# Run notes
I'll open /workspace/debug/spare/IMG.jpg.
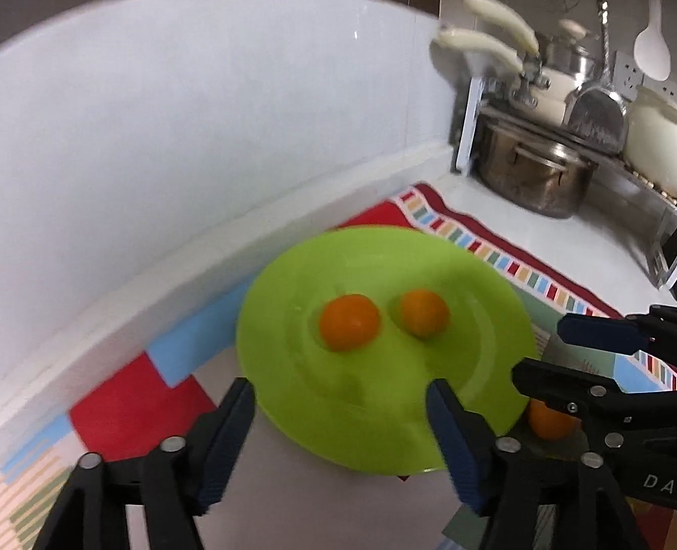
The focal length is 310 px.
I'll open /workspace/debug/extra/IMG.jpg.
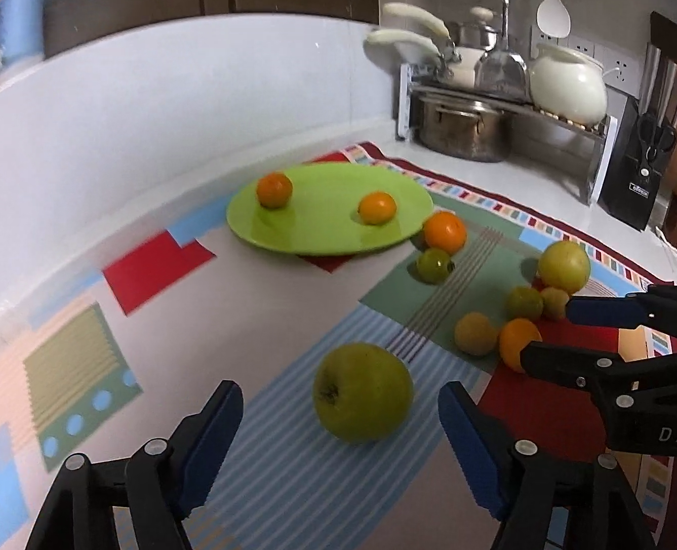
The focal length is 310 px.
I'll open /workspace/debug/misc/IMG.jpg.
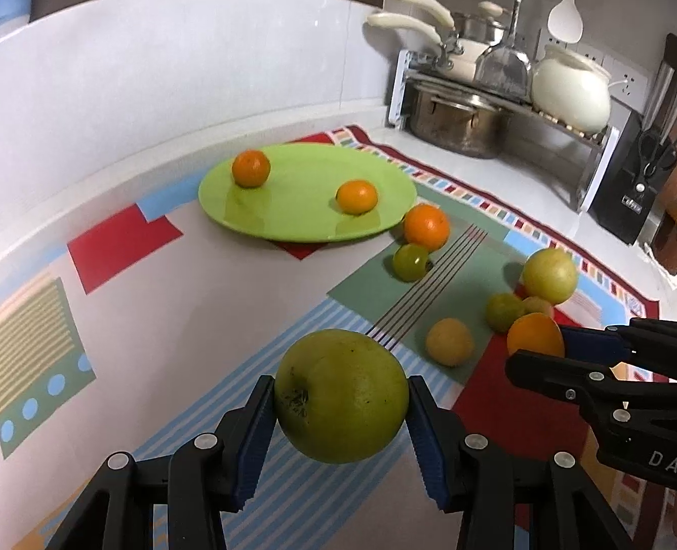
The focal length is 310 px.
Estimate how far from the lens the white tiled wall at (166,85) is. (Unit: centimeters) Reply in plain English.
24.9 centimetres, roughly.
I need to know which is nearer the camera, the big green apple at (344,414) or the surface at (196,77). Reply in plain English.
The big green apple at (344,414) is the nearer one.
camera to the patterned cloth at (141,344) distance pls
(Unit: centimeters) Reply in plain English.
Roughly 17.0 centimetres.
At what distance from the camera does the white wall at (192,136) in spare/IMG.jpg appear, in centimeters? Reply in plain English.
Maybe 17.7 centimetres.
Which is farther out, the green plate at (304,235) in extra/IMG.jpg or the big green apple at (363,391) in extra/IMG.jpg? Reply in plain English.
The green plate, by depth.
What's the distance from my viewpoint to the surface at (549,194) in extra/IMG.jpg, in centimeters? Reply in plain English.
Maybe 42.2 centimetres.
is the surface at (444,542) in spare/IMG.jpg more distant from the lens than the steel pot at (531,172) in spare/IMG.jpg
No
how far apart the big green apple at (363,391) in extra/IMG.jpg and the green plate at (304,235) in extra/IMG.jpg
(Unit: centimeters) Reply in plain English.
They're about 19.4 centimetres apart.
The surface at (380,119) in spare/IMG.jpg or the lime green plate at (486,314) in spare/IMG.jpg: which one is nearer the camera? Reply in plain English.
Closer: the lime green plate at (486,314) in spare/IMG.jpg
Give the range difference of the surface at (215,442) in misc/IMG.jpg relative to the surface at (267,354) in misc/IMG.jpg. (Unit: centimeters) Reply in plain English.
Roughly -10.6 centimetres.
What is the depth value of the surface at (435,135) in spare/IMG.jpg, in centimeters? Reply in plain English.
Its depth is about 41.5 centimetres.
